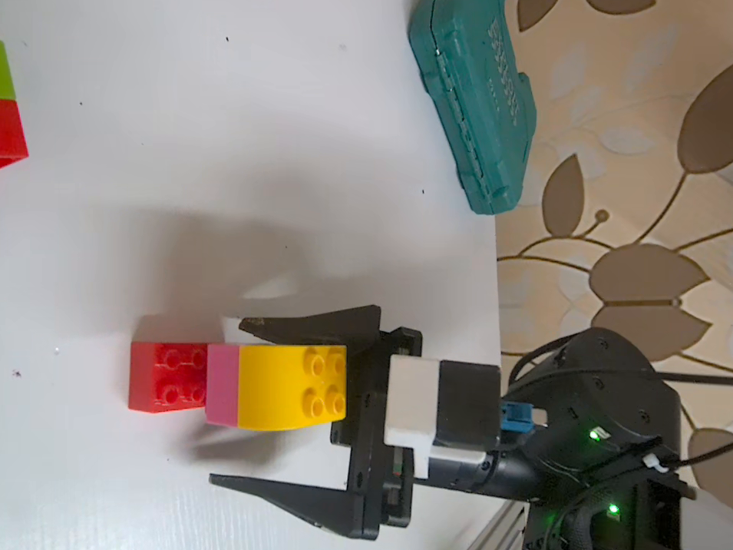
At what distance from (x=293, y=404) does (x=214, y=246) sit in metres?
0.125

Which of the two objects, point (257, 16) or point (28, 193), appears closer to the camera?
point (28, 193)

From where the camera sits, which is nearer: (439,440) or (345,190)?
(439,440)

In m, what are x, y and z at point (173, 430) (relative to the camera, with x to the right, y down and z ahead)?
(-0.104, 0.078, 0.264)

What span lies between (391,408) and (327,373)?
3.4 centimetres

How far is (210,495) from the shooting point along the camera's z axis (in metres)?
0.282

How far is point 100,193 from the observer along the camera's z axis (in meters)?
0.237

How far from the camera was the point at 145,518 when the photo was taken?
24.7 cm

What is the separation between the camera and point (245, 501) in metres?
0.305

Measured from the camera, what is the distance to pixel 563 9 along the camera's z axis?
0.783 meters

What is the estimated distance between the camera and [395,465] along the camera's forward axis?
0.279m

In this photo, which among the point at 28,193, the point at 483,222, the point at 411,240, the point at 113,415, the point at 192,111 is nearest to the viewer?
the point at 28,193

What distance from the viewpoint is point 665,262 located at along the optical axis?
0.720 metres

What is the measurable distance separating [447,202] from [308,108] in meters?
0.254

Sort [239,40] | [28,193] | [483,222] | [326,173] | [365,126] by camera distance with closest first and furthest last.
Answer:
[28,193]
[239,40]
[326,173]
[365,126]
[483,222]

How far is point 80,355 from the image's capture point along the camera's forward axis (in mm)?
223

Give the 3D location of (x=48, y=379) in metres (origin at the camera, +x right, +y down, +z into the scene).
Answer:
(-0.139, 0.043, 0.210)

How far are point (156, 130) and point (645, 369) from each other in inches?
12.13

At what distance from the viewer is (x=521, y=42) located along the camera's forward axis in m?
0.814

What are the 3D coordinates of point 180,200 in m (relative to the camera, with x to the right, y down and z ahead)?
(-0.104, -0.038, 0.278)

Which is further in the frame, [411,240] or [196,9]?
[411,240]

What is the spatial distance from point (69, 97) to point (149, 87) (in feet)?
0.150

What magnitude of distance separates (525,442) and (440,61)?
36.6 centimetres
